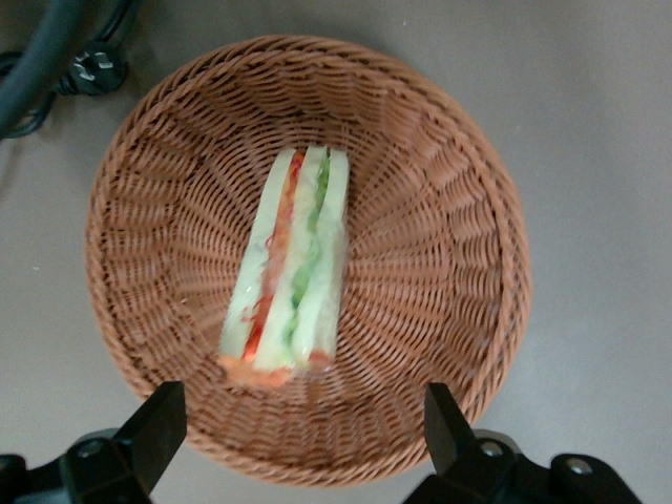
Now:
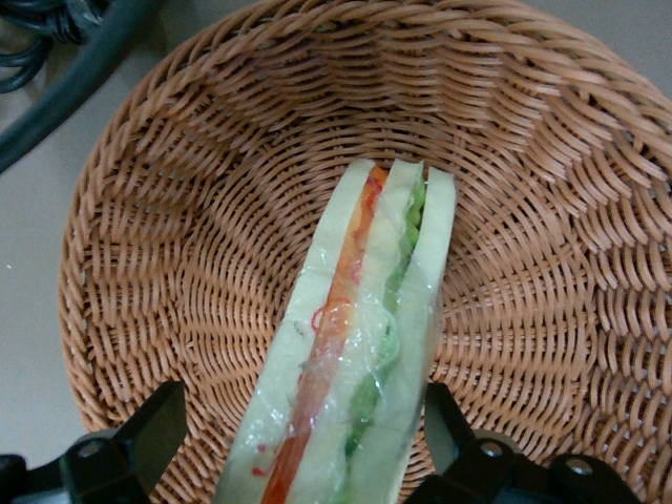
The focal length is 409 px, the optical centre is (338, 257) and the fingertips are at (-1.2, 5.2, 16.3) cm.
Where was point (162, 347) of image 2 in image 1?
[162, 305]
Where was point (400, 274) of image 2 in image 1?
[316, 212]
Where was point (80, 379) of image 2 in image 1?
[108, 329]
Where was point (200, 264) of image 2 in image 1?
[182, 240]
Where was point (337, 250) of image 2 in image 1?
[276, 204]
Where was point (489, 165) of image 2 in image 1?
[366, 142]
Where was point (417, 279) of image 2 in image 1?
[327, 214]
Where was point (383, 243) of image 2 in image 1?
[305, 196]
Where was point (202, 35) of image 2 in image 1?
[165, 81]
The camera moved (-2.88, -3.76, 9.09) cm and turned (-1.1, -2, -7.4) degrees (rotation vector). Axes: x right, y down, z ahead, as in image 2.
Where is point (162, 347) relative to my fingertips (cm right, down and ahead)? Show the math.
Same point in image 1: (162, 305)
Lens distortion: small
With the camera's turn undone = (162, 305) rotated by (1.1, 2, 7.4) degrees = (175, 275)
Shift in y = 275 - 347 = -72 px
Pixels from centre = 275 - 257 = 18 px
Depth = (focal length × move down - pixels from centre × move ahead) / shift = (409 × (-3.76) - 18 × 9.09) / (-72) = (-1537.84 - 163.62) / (-72) = -1701.46 / (-72) = 23.6 cm
Right of the camera = (x - centre x) × depth / focal length = (162 - 338) × 23.6 / 409 = -10.2 cm
Down from the camera = (y - centre y) × depth / focal length = (347 - 257) × 23.6 / 409 = 5.2 cm
From the fingertips = (right, down, depth) - fingertips = (-10.2, 5.2, 23.6) - (-1.2, 5.2, 16.3) = (-9.0, 0.0, 7.3) cm
Would the fingertips close on that exact spot? no
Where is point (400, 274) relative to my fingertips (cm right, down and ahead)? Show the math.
Same point in image 1: (316, 212)
Lens distortion: small
With the camera's turn undone = (316, 212) rotated by (1.1, 2, 7.4) degrees = (337, 203)
Shift in y = 203 - 274 = -71 px
Pixels from centre = 203 - 257 = -54 px
Depth = (focal length × move down - pixels from centre × move ahead) / shift = (409 × (-3.76) - (-54) × 9.09) / (-71) = (-1537.84 - (-490.86)) / (-71) = -1046.98 / (-71) = 14.7 cm
Right of the camera = (x - centre x) × depth / focal length = (400 - 338) × 14.7 / 409 = 2.2 cm
Down from the camera = (y - centre y) × depth / focal length = (274 - 257) × 14.7 / 409 = 0.6 cm
From the fingertips = (right, down, depth) - fingertips = (2.2, 0.6, 14.7) - (-1.2, 5.2, 16.3) = (3.4, -4.6, -1.6) cm
Would the fingertips close on that exact spot? no
